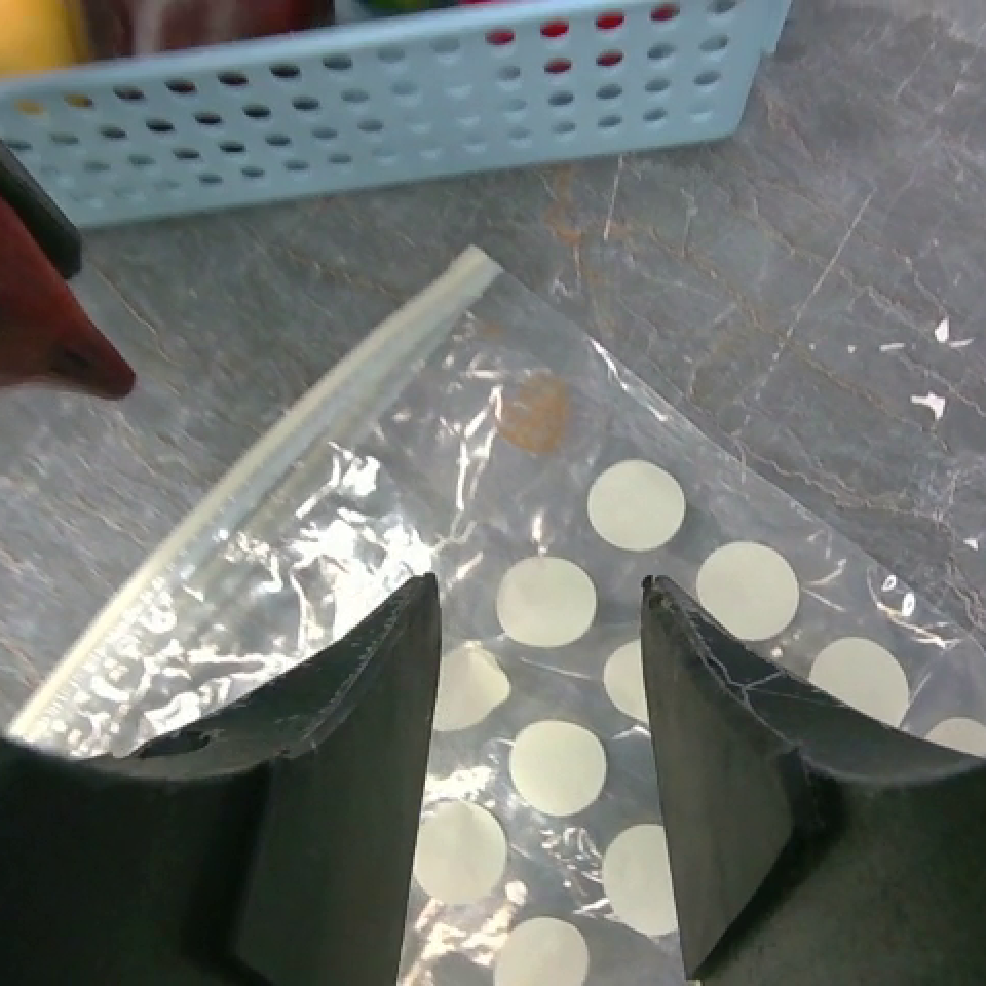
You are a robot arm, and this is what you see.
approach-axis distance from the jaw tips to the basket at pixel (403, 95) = 16 centimeters.
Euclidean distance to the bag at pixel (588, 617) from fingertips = 9 centimeters.
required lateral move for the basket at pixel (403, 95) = Left.
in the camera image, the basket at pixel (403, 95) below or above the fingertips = Above.
